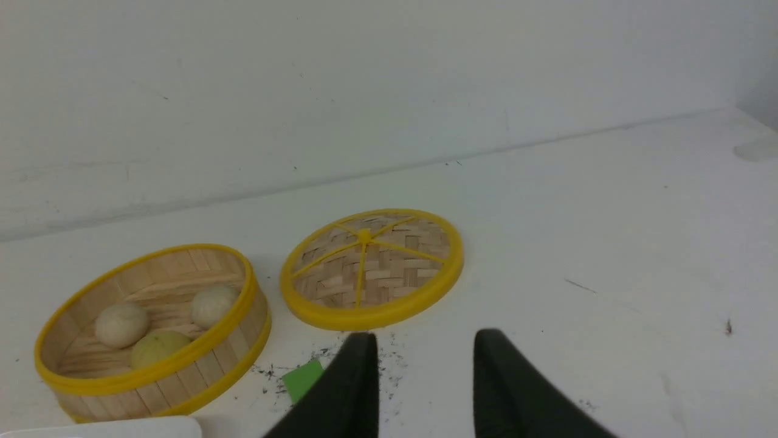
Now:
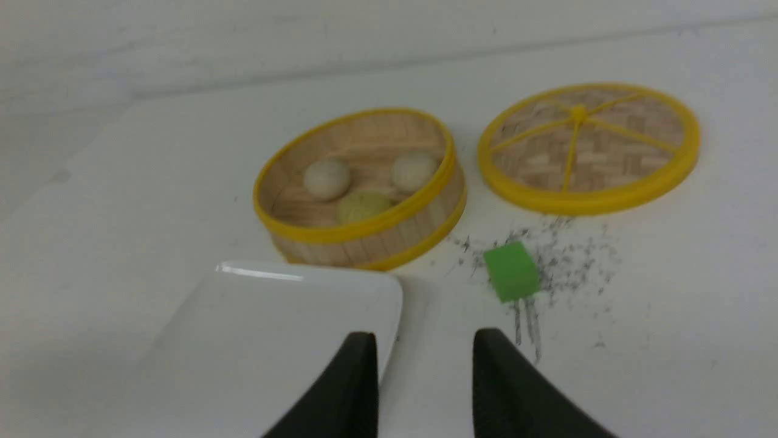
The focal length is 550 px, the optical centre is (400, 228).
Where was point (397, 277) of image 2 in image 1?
[197, 419]
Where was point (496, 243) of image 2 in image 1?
[298, 366]
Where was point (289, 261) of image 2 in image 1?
[78, 422]
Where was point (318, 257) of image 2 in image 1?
[110, 409]
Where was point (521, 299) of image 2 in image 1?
hidden
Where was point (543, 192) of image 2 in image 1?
[338, 311]
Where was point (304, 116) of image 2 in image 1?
[103, 261]
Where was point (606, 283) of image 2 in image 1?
[395, 388]
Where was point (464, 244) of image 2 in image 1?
[268, 372]
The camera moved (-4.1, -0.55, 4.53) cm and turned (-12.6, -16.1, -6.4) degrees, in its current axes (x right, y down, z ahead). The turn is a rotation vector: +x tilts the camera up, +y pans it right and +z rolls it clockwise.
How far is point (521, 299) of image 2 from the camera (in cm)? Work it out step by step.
In image 1: hidden, so can't triangulate
Depth ~ 46.4 cm
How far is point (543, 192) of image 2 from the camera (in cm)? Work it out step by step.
In image 1: (338, 311)
Lens distortion: small
Corrected for the turn = (338, 311) rotated by (12.6, 16.1, 6.4) degrees = (492, 190)
Parallax in x = 492 - 543 = -51 px
Pixels from centre = 492 - 400 = 92 px
Depth = (focal length * move right - pixels from centre * move ahead) / parallax = (550 * (-4.1) - 92 * 4.53) / (-51) = (-2255 - 416.76) / (-51) = -2671.76 / (-51) = 52.4 cm
